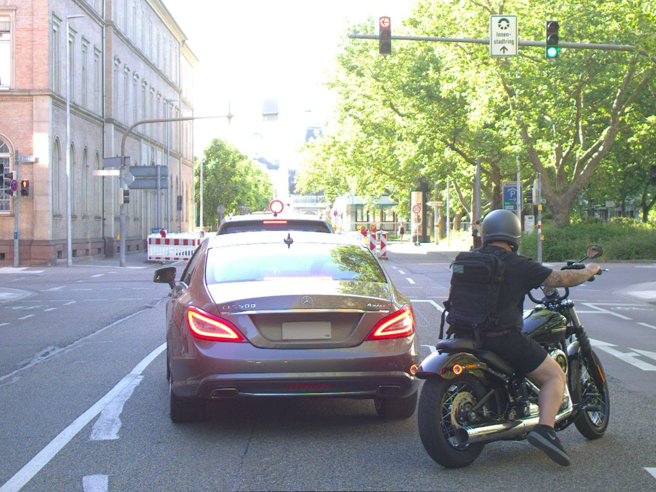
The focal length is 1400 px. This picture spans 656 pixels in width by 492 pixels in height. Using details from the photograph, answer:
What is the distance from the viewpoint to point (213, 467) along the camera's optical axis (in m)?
8.71

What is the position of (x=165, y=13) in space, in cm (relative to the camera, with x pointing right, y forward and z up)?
(-877, 7596, 1248)

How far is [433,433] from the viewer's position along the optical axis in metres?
8.42

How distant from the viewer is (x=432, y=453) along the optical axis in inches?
331

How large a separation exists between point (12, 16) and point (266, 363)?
4111 centimetres

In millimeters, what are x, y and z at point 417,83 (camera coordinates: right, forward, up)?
(4499, 70871, 8125)

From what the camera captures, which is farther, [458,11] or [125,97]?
[125,97]

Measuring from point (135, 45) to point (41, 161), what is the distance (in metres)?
17.3

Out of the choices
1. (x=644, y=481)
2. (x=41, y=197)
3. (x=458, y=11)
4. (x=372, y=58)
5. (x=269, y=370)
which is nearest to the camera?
(x=644, y=481)

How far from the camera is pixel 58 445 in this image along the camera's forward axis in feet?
32.1

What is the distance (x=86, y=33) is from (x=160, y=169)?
1226 cm

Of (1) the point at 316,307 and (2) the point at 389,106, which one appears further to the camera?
(2) the point at 389,106

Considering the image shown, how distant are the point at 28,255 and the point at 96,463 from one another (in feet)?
132

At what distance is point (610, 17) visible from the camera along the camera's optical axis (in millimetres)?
49860

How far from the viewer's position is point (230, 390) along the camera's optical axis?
31.5 ft

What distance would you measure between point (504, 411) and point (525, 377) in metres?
0.25

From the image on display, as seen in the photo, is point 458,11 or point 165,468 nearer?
point 165,468

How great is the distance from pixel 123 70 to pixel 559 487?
178ft

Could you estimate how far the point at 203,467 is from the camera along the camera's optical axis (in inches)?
344

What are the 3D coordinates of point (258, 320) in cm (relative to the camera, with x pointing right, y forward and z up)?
(-48, 975, -52)

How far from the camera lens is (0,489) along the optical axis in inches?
324

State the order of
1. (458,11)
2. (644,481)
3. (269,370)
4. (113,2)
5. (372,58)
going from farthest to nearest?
(372,58), (113,2), (458,11), (269,370), (644,481)

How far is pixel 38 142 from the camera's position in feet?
159
